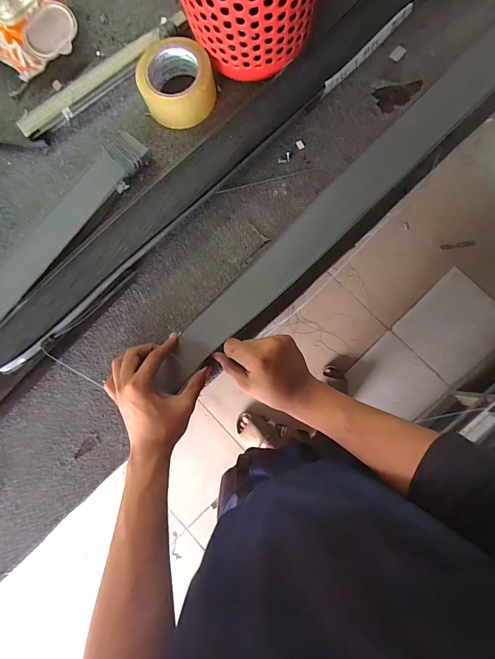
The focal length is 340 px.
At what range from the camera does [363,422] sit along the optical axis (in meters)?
0.406

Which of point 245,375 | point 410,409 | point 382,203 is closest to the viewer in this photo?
point 245,375

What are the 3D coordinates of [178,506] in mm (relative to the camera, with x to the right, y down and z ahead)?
(-279, 718, 1389)

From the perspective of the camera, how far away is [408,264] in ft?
4.902

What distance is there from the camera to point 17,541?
1.602 ft

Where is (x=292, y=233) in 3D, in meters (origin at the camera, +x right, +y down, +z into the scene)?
(0.066, -0.139, 0.497)

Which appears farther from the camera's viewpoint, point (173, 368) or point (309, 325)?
point (309, 325)

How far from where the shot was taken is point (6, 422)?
50.9cm

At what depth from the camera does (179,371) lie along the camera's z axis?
49.1 cm

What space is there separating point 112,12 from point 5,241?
42.2 centimetres

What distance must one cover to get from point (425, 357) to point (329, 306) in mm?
458

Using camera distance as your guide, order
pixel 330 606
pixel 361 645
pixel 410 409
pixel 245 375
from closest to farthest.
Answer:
pixel 361 645 < pixel 330 606 < pixel 245 375 < pixel 410 409

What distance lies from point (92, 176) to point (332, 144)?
0.369 m

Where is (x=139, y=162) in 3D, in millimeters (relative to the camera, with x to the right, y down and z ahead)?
(-165, -256, 525)

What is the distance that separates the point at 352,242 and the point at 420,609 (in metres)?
0.435

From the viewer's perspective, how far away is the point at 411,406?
1442mm

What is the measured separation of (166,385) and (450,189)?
63.71 inches

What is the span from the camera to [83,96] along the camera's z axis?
0.553m

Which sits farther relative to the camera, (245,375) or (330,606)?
(245,375)

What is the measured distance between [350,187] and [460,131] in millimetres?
184

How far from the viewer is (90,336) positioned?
20.36 inches

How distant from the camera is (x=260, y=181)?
1.728 ft

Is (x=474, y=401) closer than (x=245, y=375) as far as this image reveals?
No
